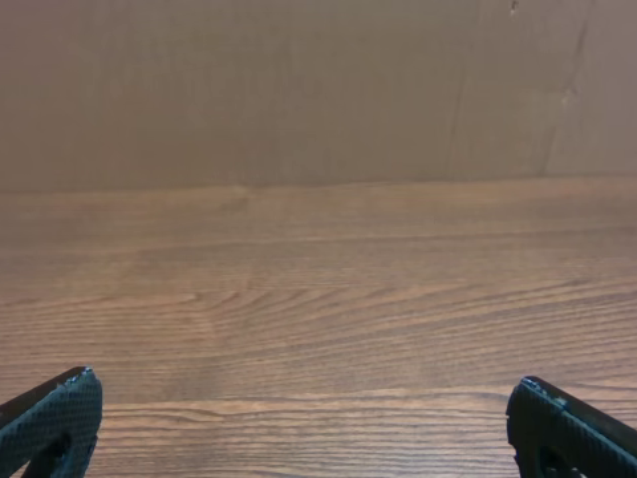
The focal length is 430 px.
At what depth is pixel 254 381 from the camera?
0.308 m

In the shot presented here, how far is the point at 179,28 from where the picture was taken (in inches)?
19.43

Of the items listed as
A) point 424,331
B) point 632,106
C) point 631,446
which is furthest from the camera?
point 632,106

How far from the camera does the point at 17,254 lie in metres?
0.456

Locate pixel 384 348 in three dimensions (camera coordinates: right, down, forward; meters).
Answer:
(0.051, 0.085, 0.336)

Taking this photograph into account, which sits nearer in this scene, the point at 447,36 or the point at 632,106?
the point at 447,36

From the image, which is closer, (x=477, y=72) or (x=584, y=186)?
(x=477, y=72)

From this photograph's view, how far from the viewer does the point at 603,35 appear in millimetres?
536

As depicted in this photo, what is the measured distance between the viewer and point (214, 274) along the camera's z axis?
425 millimetres

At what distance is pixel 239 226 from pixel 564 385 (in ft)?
1.170

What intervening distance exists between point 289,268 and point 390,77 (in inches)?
11.15

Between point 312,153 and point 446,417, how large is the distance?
395mm

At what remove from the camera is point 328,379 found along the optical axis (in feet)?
1.015

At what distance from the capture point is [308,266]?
43.6 centimetres

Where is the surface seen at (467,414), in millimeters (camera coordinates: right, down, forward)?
(98, 115, 284)

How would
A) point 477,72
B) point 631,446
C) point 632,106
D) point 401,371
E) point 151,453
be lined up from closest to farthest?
point 631,446 → point 151,453 → point 401,371 → point 477,72 → point 632,106

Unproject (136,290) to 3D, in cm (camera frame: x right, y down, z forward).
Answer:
(-17.2, 4.8, 40.1)

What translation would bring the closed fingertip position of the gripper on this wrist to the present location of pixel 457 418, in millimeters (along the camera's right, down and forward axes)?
(94, 83, 186)

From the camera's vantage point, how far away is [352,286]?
0.407m

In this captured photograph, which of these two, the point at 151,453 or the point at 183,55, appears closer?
the point at 151,453

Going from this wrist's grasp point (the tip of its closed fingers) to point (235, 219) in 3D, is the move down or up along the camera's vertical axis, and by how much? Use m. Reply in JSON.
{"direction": "up", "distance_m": 0.057}

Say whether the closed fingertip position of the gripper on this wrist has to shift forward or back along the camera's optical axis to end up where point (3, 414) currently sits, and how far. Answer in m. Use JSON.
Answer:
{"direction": "back", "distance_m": 0.028}

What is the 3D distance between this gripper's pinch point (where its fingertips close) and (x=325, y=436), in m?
0.197

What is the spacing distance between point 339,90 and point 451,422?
41.0 cm

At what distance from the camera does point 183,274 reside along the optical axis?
0.425m

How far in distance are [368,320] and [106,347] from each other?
0.212 m

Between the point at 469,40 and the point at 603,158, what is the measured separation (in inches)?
10.90
